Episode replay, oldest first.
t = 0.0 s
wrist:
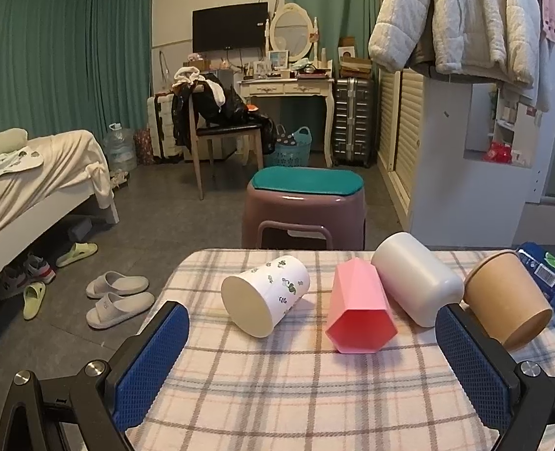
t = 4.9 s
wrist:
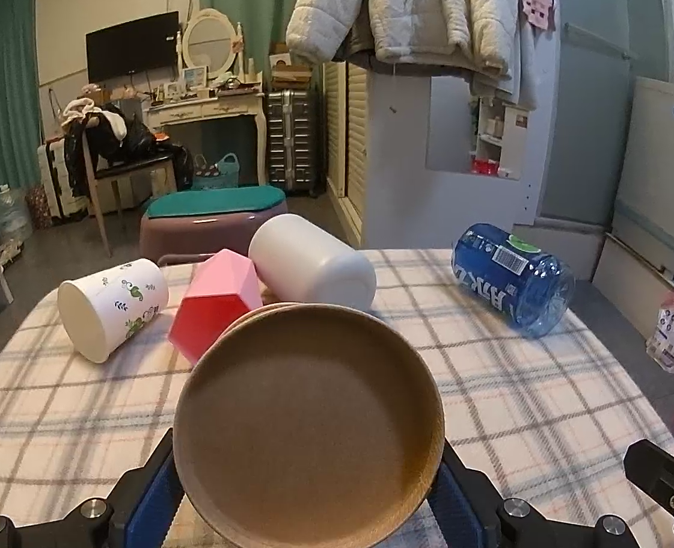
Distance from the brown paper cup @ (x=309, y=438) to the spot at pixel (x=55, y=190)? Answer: ~2.895 m.
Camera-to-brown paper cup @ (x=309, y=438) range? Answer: ~0.098 m.
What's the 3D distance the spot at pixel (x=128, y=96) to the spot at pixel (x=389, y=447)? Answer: ~2.874 m.
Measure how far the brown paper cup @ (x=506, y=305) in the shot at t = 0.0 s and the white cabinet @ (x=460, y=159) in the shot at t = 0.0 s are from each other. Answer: ~1.056 m.
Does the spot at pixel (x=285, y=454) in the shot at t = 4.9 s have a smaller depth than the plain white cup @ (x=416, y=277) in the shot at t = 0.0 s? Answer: Yes.
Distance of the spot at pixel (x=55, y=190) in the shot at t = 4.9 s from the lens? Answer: ~2.072 m.
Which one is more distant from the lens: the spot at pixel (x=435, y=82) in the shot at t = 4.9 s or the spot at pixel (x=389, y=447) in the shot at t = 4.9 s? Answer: The spot at pixel (x=435, y=82) in the shot at t = 4.9 s.
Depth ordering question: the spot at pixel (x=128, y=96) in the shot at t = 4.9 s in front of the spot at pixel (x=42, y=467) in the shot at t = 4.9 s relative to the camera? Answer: No.
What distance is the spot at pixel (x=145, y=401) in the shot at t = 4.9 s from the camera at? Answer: ~0.214 m.
